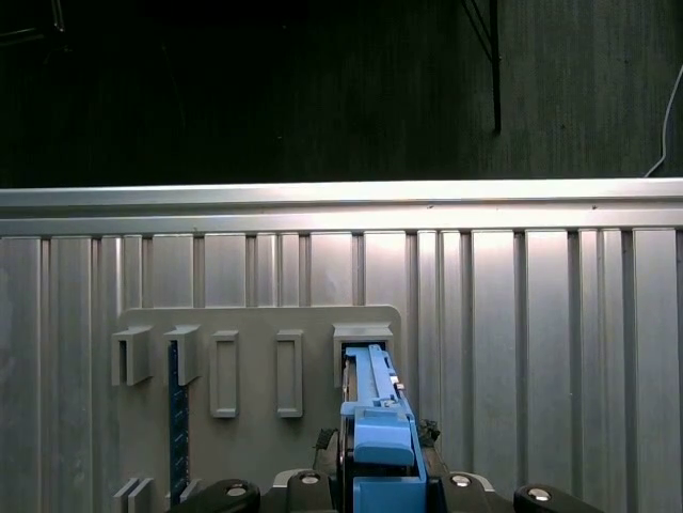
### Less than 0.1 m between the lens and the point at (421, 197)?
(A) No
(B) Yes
A

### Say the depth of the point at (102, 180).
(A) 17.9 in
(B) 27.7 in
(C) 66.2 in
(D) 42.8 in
D

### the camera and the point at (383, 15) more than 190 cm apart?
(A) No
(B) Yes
A

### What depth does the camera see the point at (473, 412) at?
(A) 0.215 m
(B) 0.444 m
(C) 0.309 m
C

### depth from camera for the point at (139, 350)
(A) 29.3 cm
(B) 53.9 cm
A

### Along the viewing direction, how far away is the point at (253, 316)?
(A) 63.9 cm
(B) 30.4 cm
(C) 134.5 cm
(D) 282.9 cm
B

